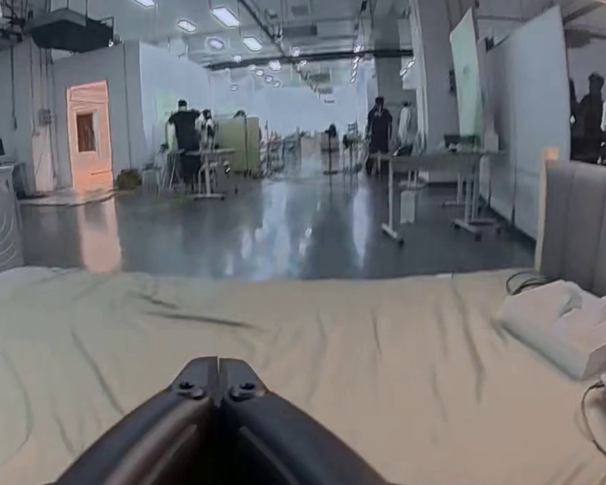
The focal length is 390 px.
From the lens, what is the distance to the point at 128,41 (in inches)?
255.50

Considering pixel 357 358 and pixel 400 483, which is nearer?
pixel 400 483

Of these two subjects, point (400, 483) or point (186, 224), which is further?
point (186, 224)

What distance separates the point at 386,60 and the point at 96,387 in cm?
754.9

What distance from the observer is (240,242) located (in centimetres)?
364.7

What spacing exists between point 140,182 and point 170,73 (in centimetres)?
232.3

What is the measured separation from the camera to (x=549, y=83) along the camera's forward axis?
2.512 m

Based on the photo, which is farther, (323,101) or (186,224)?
(323,101)

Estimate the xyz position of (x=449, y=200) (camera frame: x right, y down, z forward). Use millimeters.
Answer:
(1972, -517, 5070)

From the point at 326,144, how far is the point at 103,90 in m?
4.542

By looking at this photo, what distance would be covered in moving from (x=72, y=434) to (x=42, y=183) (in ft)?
25.668

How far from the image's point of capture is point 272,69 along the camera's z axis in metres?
7.106

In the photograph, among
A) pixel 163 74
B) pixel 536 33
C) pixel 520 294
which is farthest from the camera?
pixel 163 74

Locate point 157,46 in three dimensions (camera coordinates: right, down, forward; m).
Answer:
(-2.808, -3.923, 6.798)

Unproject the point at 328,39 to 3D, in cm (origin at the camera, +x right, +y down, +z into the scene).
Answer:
(65.5, -402.9, 727.3)

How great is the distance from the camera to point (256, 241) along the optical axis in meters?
3.695

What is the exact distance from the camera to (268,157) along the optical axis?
721.8 centimetres

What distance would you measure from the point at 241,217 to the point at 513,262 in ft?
9.936

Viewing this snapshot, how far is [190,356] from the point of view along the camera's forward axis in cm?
79.8

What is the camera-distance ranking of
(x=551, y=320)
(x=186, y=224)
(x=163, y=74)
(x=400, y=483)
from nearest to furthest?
1. (x=400, y=483)
2. (x=551, y=320)
3. (x=186, y=224)
4. (x=163, y=74)

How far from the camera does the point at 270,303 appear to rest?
107.8cm

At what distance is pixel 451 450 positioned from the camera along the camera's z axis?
537 millimetres

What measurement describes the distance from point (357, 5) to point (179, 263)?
262.17 inches
